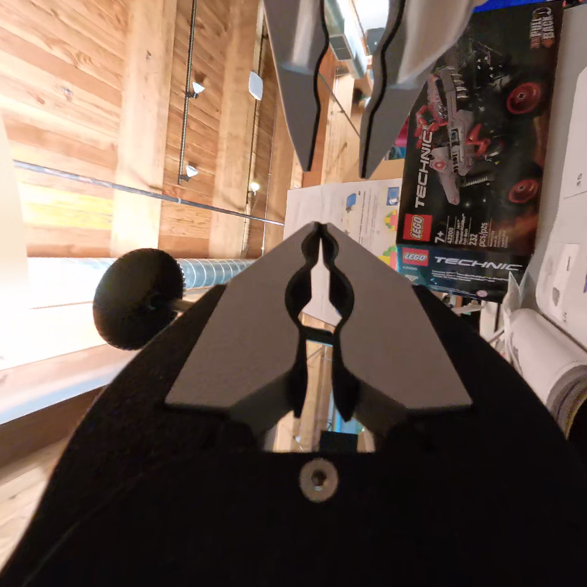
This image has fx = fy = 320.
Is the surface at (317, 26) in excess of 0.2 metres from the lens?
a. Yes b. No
b
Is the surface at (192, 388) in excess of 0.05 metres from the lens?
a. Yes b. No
a
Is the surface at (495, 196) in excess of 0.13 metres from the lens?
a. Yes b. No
a
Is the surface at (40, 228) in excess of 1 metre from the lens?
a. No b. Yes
b
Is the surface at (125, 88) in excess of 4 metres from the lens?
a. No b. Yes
a
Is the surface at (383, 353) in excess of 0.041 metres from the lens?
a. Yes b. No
a
